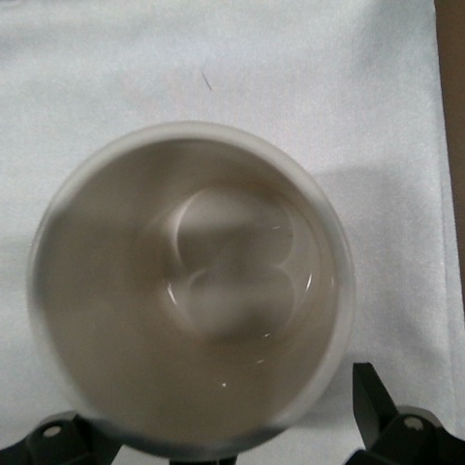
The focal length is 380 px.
(1) Estimate how much forward motion is left before the fingertips draw even with the shiny white cloth at pixel (331,79). (in centimetres)
Solution: Approx. 3.9 cm
(2) how far is the cup at pixel (192,280) in front of gripper along the direction its pointing
(in centimetres)
Solution: Approx. 3.1 cm
(3) how much sideways and how much vertical for the gripper to target the cup at pixel (192,280)
(in centimetres)
Solution: Left 2.9 cm; up 3.3 cm
(4) In the image from the wrist camera, what shift lines the gripper up on the shiny white cloth at pixel (331,79) (centimetres)?
Solution: Right 4.2 cm; up 13.3 cm
